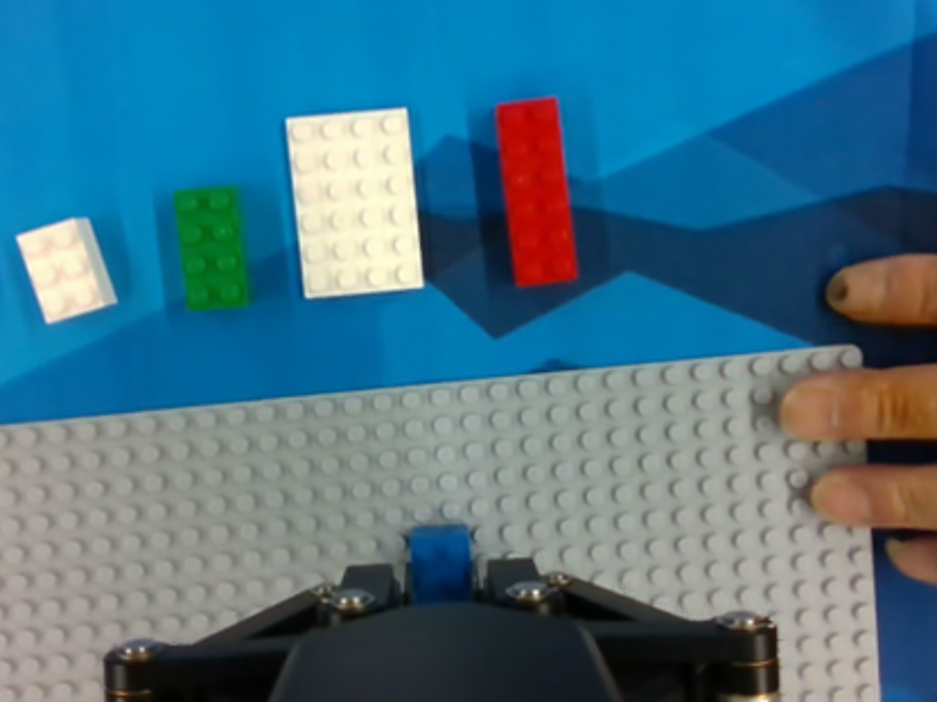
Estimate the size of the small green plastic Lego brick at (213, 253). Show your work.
True span ≈ 3.2 cm
Edges: (205, 188), (220, 309)
Apparent span = sqrt((220 - 205)^2 + (309 - 188)^2) = 122 px
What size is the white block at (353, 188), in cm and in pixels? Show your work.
True span ≈ 4.8 cm
Edges: (347, 113), (363, 293)
Apparent span = sqrt((363 - 347)^2 + (293 - 113)^2) = 181 px
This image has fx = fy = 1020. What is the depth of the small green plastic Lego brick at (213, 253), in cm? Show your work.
Depth = focal length * true span / apparent span = 1020 * 3.2 / 122 = 26.8 cm
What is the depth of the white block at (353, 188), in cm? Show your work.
Depth = focal length * true span / apparent span = 1020 * 4.8 / 181 = 27.0 cm
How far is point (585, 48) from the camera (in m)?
0.271
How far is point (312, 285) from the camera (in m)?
0.273
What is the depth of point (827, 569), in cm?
28.7
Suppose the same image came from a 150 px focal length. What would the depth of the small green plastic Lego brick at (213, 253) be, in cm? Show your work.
Depth = focal length * true span / apparent span = 150 * 3.2 / 122 = 3.9 cm
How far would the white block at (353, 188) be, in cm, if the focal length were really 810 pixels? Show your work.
Depth = focal length * true span / apparent span = 810 * 4.8 / 181 = 21.5 cm
